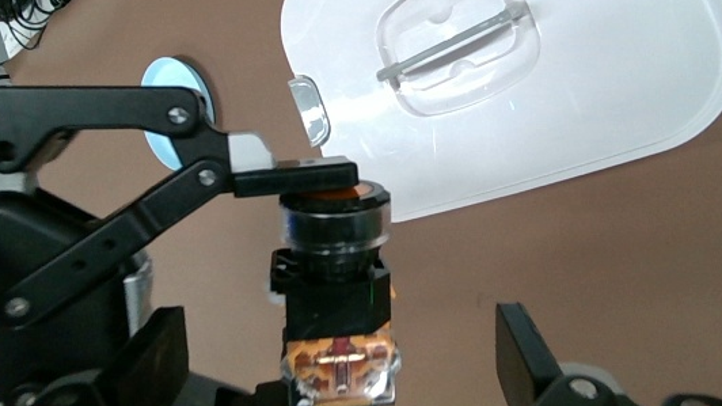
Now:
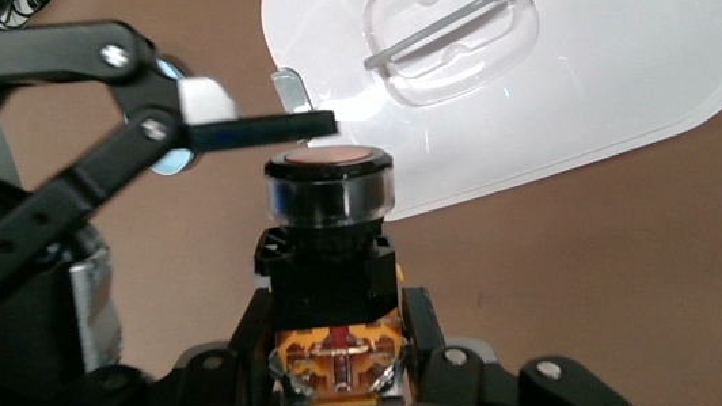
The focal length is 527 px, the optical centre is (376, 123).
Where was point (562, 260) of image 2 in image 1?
[558, 263]
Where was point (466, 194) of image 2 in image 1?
[468, 199]
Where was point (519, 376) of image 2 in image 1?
on the gripper
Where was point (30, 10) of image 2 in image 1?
[52, 7]
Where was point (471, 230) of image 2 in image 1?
[473, 233]
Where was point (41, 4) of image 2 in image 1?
[63, 2]
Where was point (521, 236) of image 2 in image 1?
[520, 240]
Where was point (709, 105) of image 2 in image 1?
[693, 125]
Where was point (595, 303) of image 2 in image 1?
[588, 306]
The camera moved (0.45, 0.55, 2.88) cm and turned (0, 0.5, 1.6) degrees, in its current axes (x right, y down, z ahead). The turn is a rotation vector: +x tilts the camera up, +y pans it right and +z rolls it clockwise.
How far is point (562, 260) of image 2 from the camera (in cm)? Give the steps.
Same point in image 1: (558, 263)
Lens distortion: small
Corrected for the turn = (558, 263) rotated by (0, -0.5, -1.6) degrees = (557, 258)
Parallax in x = 557 - 562 = -5 px, too small to triangulate
Depth by eye ~ 49.9 cm
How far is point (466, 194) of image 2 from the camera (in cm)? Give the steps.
Same point in image 1: (468, 199)
Lens distortion: small
Corrected for the turn = (468, 199) rotated by (0, -0.5, -1.6) degrees = (465, 196)
Parallax in y = 196 - 194 = 2 px, too small to triangulate
Depth by eye ~ 37.6 cm
